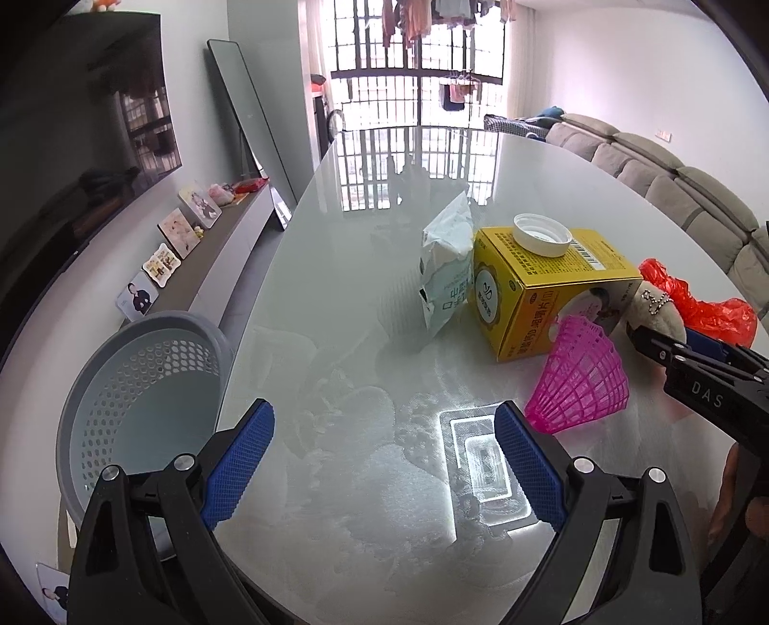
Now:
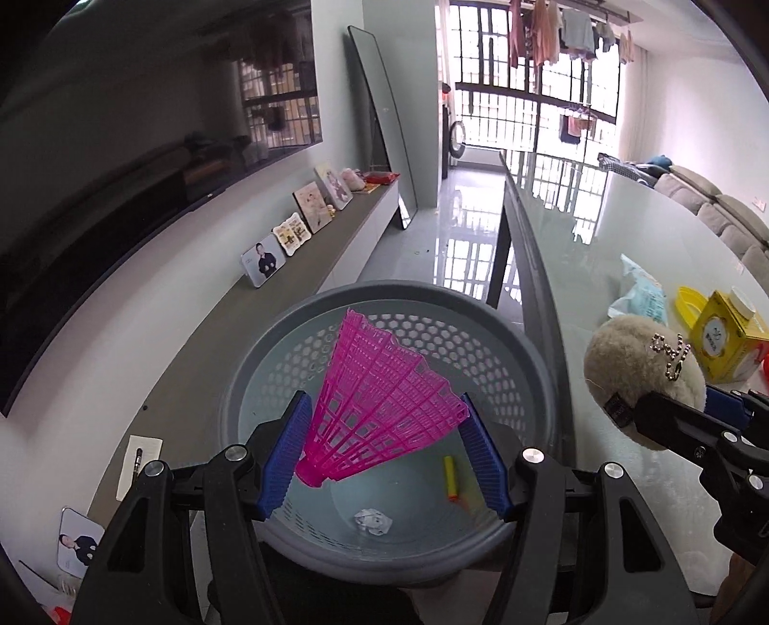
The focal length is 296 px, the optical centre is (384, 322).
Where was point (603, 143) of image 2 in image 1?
[491, 105]
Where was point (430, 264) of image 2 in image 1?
hidden
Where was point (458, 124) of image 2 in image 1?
[336, 112]
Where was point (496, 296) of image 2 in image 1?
hidden
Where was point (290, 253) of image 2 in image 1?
[162, 284]
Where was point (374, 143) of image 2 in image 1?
[243, 152]
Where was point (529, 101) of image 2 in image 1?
[409, 76]
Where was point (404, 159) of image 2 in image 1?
[276, 160]
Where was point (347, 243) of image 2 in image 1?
[211, 262]
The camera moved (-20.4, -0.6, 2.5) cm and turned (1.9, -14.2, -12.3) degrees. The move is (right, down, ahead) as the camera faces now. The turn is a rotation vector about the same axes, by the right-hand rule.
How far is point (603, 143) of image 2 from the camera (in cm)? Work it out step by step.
In image 1: (491, 105)
Lens distortion: too large to triangulate
Depth by eye ≈ 251.5 cm
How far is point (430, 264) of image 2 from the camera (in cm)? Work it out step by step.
In image 1: hidden, so can't triangulate
Depth by eye ≈ 167.7 cm
